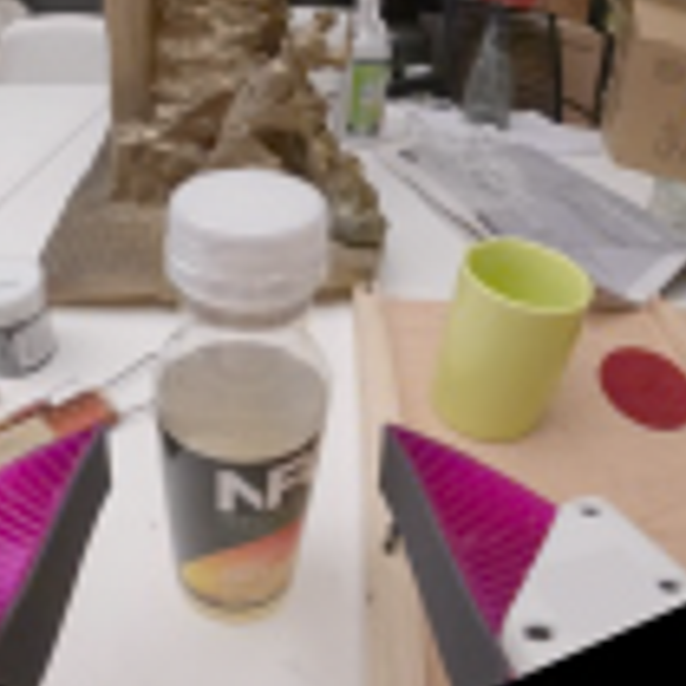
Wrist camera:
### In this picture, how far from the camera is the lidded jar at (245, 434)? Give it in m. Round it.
~0.15 m

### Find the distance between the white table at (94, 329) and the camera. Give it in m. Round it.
~0.37 m

